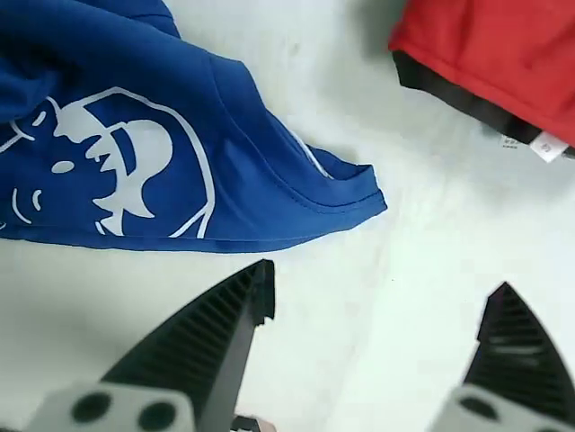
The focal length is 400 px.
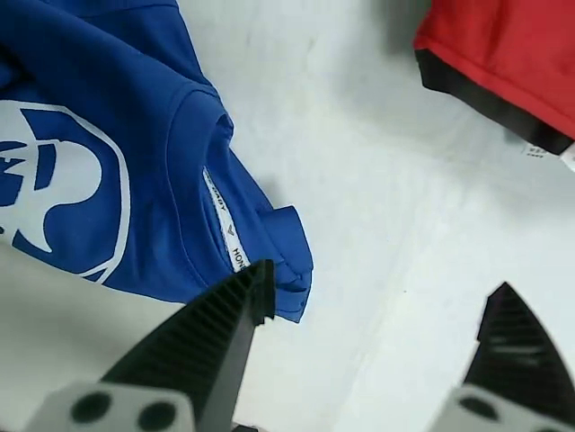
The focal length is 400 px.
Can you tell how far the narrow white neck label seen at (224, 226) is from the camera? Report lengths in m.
Approximately 0.203m

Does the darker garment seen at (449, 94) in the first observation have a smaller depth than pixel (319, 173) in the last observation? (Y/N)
Y

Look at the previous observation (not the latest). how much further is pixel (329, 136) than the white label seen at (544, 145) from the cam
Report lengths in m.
Approximately 0.039m

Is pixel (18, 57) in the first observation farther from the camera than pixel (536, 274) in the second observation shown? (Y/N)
N

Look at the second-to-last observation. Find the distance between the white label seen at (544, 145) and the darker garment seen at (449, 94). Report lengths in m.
Approximately 0.055m

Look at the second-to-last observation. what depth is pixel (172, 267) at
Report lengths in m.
Approximately 0.255m

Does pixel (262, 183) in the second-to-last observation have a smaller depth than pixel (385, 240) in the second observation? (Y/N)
Y

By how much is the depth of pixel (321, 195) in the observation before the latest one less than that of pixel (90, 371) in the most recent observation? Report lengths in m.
0.036m

